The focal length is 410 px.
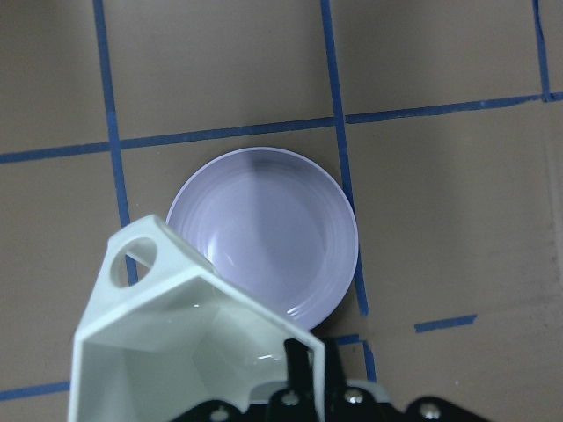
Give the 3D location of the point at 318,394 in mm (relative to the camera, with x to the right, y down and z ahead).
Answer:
(10, 54, 121)

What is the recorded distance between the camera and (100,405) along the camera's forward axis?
131 millimetres

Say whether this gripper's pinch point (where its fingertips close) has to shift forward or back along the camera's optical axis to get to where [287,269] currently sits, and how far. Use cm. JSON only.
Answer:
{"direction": "forward", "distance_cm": 27.9}

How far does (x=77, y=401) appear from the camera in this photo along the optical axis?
12.5 cm

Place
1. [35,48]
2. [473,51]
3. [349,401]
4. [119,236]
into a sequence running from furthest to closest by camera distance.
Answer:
[473,51], [35,48], [119,236], [349,401]

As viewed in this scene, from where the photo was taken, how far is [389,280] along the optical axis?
45.4 centimetres

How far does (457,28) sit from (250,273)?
35.8cm

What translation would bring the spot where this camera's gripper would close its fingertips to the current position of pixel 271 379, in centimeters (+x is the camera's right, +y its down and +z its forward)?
(-1.8, 1.6, 1.9)

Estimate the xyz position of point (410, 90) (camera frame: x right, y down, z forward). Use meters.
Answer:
(0.140, -0.136, 0.452)

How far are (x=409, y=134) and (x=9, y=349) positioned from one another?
0.48 m

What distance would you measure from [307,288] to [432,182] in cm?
18.3

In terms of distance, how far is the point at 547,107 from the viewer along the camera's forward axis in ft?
1.53

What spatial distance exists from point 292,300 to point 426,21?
0.34 metres

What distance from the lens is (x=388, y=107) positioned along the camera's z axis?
0.45m

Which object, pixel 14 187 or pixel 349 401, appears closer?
pixel 349 401

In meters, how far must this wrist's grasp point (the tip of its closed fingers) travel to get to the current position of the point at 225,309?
0.06

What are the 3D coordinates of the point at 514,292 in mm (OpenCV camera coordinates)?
(264, 91, 467)

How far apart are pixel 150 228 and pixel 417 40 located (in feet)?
1.29

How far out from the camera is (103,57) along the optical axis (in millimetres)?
424

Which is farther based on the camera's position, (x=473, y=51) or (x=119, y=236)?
(x=473, y=51)

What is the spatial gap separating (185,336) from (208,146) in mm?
288

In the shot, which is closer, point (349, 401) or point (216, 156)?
point (349, 401)

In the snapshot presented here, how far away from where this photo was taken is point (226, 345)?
192 mm

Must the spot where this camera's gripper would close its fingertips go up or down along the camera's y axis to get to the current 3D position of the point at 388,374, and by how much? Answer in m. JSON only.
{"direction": "down", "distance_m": 0.124}

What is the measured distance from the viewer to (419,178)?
0.46 meters

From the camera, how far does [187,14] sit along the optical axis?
431mm

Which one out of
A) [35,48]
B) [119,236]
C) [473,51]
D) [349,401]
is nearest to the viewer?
[349,401]
